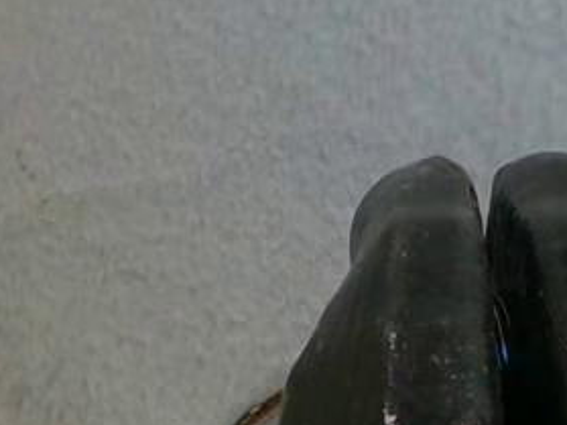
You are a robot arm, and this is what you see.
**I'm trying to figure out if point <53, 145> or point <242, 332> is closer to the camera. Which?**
Point <242, 332>.

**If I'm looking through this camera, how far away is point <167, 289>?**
About 16.9cm.

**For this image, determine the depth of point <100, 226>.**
About 18.3cm.

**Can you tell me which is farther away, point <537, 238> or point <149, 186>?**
Point <149, 186>.

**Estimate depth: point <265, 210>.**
About 15.7cm.

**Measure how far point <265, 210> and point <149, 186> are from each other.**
About 3.1cm.

